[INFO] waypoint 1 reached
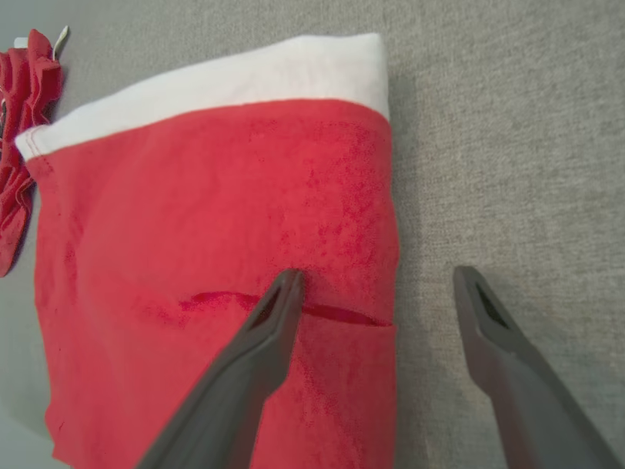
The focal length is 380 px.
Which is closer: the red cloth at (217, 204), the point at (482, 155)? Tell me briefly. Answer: The point at (482, 155), it seems.
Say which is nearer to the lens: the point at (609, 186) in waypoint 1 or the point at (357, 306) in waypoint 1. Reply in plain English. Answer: The point at (609, 186) in waypoint 1, by the look of it.
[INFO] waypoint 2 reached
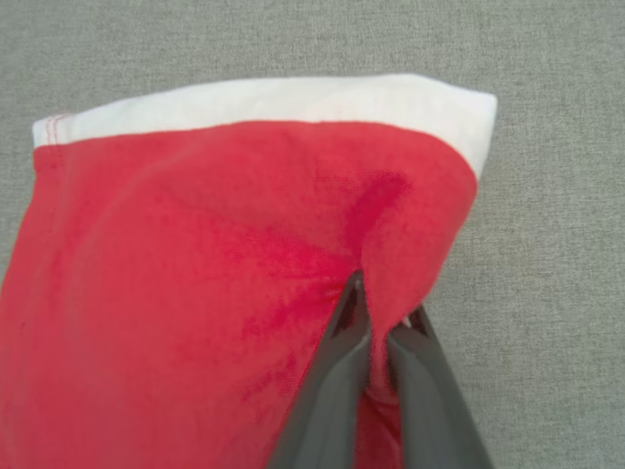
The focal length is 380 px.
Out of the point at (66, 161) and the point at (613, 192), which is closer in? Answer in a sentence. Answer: It looks like the point at (613, 192) is nearer.
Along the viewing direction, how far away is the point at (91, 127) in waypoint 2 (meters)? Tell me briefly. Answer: 0.169 m from the camera.
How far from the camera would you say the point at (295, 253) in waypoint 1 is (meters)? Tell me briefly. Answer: 0.124 m, roughly.
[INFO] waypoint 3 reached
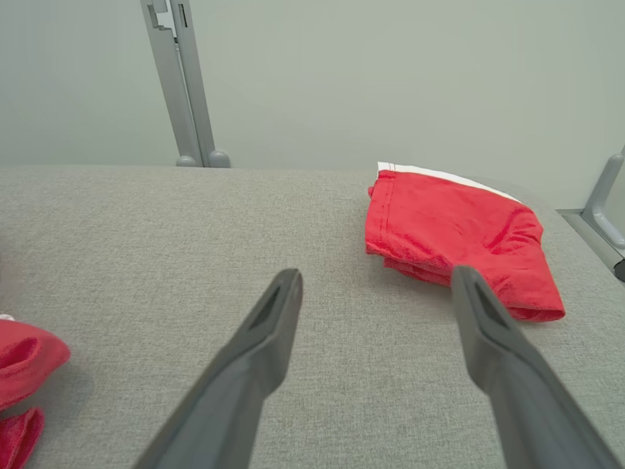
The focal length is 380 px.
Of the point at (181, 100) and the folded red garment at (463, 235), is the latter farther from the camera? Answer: no
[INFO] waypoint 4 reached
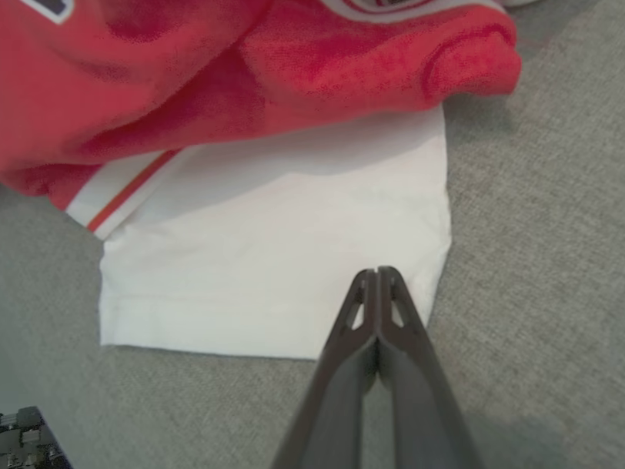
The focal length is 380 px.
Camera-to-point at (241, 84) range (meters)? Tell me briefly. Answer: About 0.106 m from the camera.
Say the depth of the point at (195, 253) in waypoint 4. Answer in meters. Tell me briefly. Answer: Roughly 0.135 m.
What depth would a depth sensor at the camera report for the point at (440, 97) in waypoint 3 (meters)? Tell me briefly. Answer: Around 0.726 m.
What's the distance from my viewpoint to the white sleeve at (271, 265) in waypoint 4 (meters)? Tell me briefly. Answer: 0.121 m.
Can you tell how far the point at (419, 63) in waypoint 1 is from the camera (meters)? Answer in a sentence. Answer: I'd estimate 0.121 m.
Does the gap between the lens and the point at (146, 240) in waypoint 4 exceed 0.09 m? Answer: yes
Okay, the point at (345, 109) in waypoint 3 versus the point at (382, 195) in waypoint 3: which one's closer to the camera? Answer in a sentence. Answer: That would be the point at (382, 195) in waypoint 3.
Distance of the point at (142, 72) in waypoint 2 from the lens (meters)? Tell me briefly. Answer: Roughly 0.171 m.
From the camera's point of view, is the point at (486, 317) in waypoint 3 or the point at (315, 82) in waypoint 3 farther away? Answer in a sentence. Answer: The point at (315, 82) in waypoint 3 is the farther one.
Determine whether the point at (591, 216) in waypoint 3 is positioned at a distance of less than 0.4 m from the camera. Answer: no
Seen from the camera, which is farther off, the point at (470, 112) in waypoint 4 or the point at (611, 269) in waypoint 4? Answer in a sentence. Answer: The point at (470, 112) in waypoint 4 is the farther one.
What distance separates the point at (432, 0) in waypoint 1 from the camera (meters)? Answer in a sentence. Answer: The camera is 0.120 m from the point at (432, 0) in waypoint 1.
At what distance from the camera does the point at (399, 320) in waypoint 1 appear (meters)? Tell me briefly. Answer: Estimated at 0.122 m.
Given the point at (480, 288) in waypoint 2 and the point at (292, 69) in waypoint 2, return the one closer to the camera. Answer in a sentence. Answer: The point at (480, 288) in waypoint 2 is closer to the camera.
